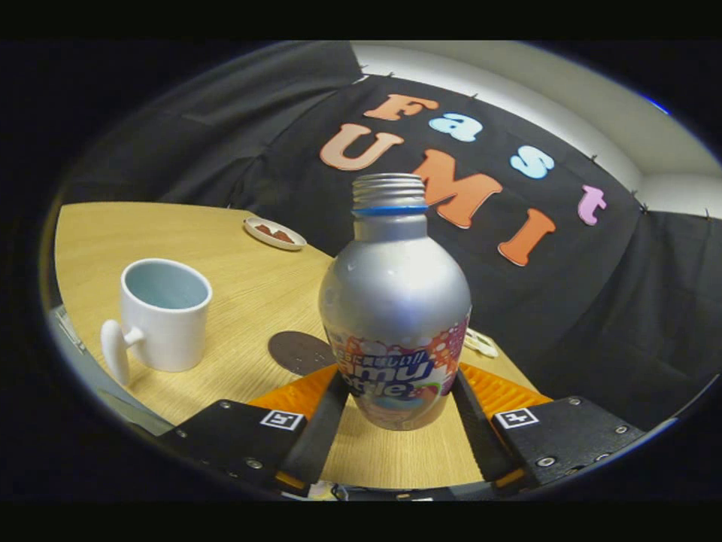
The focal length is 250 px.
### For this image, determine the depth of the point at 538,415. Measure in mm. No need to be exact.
The camera is 58 mm from the point at 538,415.

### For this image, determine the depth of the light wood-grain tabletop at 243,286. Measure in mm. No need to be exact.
The camera is 373 mm from the light wood-grain tabletop at 243,286.

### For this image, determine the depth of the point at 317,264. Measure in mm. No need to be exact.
The camera is 700 mm from the point at 317,264.

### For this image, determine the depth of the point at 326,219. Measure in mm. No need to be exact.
The camera is 866 mm from the point at 326,219.

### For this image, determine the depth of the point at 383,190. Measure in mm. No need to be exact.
The camera is 87 mm from the point at 383,190.

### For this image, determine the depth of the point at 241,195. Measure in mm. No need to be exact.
The camera is 797 mm from the point at 241,195.

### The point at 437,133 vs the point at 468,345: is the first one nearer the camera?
Nope

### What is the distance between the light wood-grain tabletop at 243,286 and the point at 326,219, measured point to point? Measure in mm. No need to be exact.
That's roughly 552 mm.

